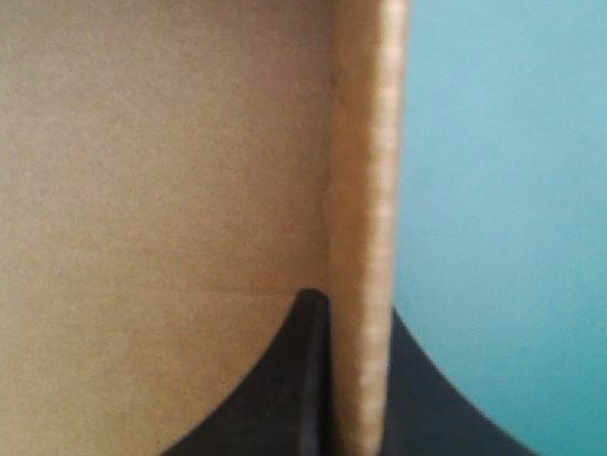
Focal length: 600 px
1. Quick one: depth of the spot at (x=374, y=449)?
7.2 centimeters.
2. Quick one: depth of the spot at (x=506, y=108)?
21.2 centimeters.
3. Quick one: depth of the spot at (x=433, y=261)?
21.3 centimeters.
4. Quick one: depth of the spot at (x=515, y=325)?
21.6 centimeters.
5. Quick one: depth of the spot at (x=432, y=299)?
21.3 centimeters.
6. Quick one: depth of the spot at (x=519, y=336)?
21.7 centimeters.
